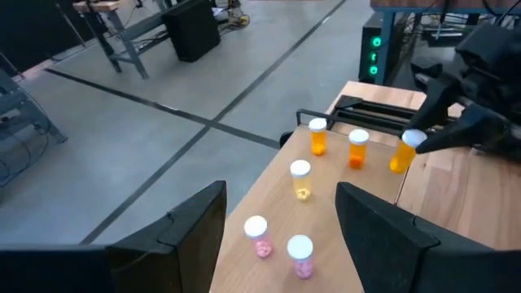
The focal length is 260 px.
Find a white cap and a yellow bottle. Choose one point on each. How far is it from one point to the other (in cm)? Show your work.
White cap: at (299, 243), depth ≈ 27.6 cm
Yellow bottle: at (413, 137), depth ≈ 30.6 cm
Difference across the image ≈ 17.8 cm
Depth difference = 30.6 - 27.6 = 3.0 cm
Total distance = √(difference across the image² + depth difference²) = √(17.8² + 3.0²) = 18.1 cm
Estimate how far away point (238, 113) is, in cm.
228.8
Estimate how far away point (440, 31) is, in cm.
211.3
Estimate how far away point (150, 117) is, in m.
2.483
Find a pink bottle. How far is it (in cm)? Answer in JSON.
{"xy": [256, 225], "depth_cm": 30.2}
